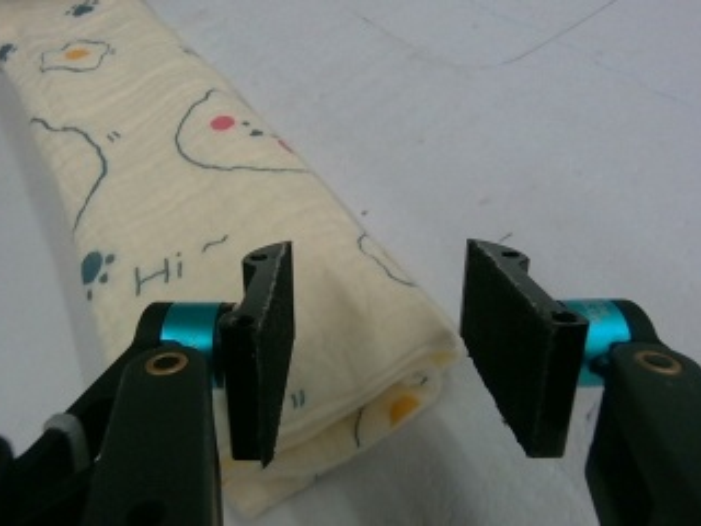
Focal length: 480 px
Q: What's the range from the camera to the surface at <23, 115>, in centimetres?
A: The surface at <23, 115> sits about 23.0 centimetres away.
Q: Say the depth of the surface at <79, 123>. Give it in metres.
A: Close to 0.181 metres.
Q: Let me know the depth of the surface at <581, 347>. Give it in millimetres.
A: It's about 66 millimetres away.
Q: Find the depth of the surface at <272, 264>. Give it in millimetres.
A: I'd say 84 millimetres.
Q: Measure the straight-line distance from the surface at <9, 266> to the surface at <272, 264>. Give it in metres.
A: I get 0.145 metres.
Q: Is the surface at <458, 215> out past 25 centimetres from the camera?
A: No.
